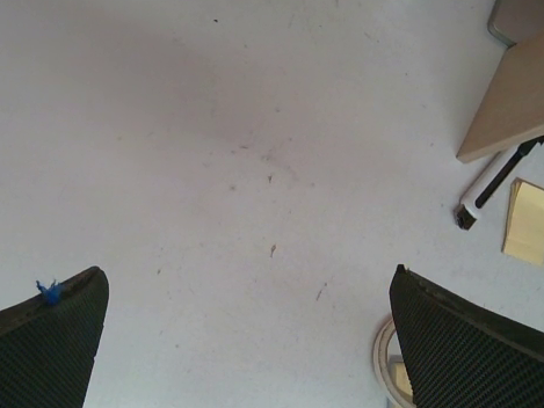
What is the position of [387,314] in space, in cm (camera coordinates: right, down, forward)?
(10.4, 10.0, 41.1)

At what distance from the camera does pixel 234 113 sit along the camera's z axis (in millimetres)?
403

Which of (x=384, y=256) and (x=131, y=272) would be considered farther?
(x=384, y=256)

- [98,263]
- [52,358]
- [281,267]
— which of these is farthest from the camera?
[281,267]

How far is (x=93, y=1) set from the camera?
1.260 feet

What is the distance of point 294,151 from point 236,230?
3.56 inches

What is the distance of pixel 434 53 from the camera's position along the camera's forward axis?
0.48 metres

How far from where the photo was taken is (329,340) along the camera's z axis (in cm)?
39.1

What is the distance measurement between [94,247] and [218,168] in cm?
12.0

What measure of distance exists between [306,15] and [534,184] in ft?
0.95

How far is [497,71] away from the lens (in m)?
0.50

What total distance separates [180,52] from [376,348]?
30.8cm

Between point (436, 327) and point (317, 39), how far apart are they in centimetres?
37.8

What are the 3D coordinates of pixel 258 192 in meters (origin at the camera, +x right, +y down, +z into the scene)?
(-0.012, -0.009, 0.396)

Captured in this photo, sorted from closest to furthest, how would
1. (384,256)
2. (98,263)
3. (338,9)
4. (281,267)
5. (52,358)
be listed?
(52,358)
(98,263)
(281,267)
(384,256)
(338,9)

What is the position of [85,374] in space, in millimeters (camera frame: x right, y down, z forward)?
(-54, 49, 127)

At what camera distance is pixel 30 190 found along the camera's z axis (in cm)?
34.2

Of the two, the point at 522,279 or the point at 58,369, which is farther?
the point at 522,279

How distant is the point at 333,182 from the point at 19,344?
349 millimetres

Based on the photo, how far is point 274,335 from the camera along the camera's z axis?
37.7 centimetres

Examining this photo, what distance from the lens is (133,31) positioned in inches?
15.34

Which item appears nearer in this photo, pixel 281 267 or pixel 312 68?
pixel 281 267

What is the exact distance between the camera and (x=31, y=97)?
0.35 meters
